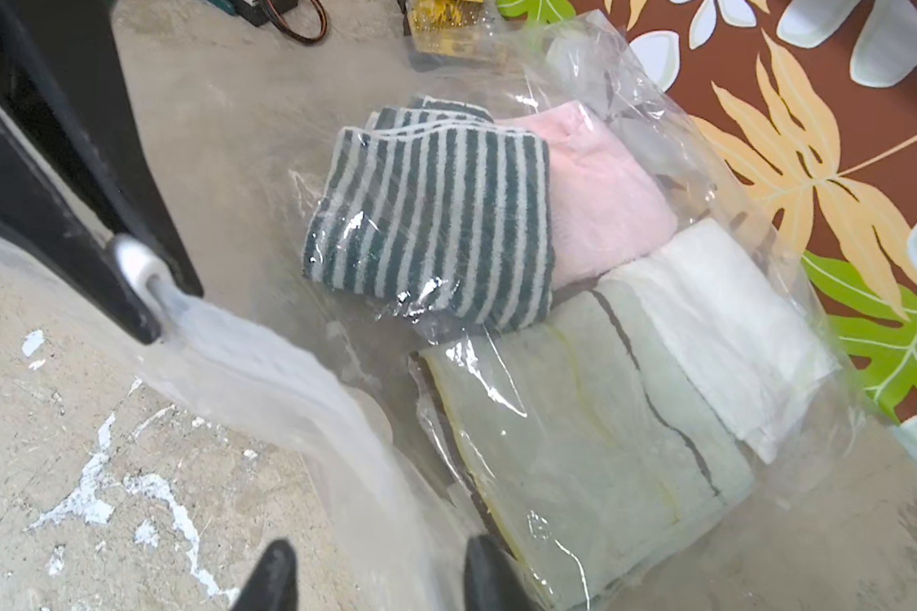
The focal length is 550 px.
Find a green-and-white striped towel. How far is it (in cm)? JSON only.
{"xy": [432, 213], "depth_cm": 42.7}
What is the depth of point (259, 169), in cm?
47.8
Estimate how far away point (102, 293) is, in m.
0.113
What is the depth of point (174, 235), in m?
0.122
